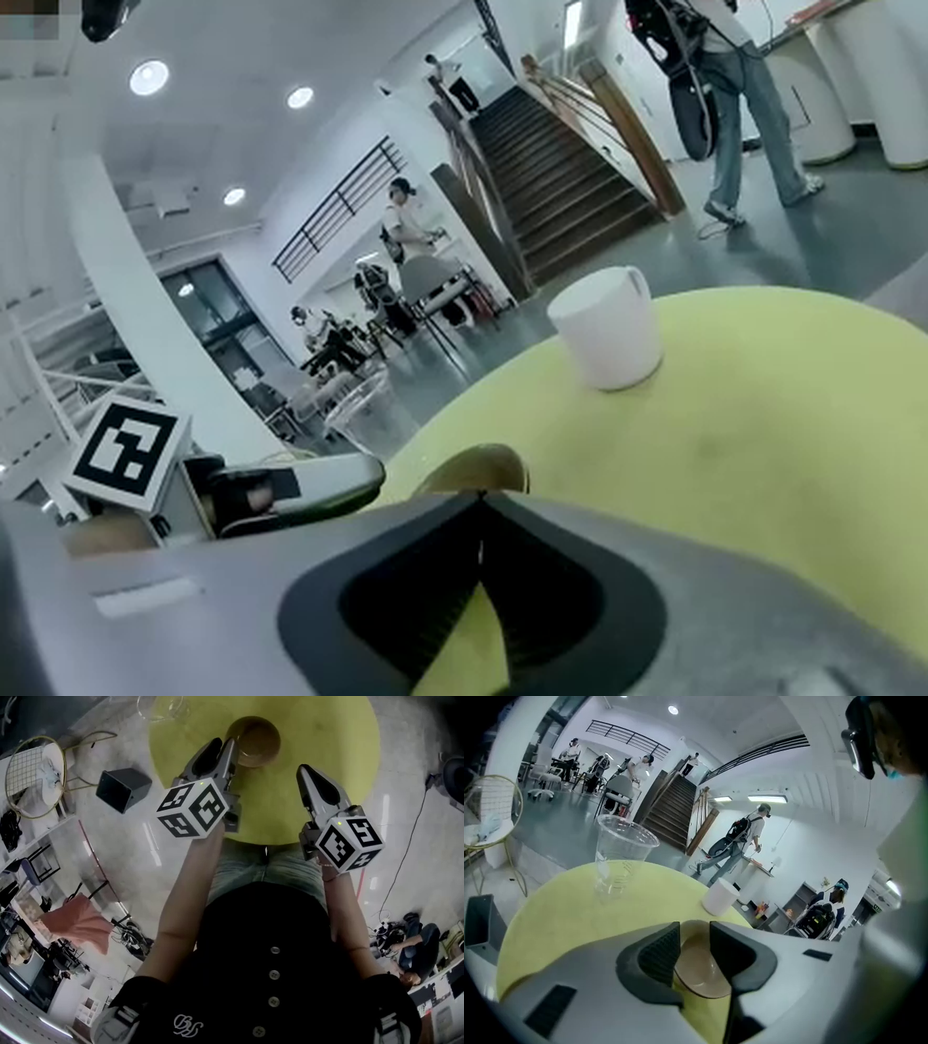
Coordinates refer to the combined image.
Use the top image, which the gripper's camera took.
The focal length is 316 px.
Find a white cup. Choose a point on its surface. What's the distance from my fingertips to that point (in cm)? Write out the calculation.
Where the fingertips would meet: at (465, 487), depth ≈ 10.7 cm
White cup: at (607, 324), depth ≈ 25.3 cm
Ahead = object depth - fingertip depth = 25.3 - 10.7 = 14.6 cm
Right of the fingertips ≈ 10.9 cm
Down from the fingertips ≈ -6.3 cm
Total distance = √(ahead² + right² + down²) = √(14.6² + 10.9² + (-6.3)²) = 19.3 cm
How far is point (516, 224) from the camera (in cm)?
314.4
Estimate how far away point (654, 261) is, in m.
1.653
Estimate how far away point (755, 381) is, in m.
0.187
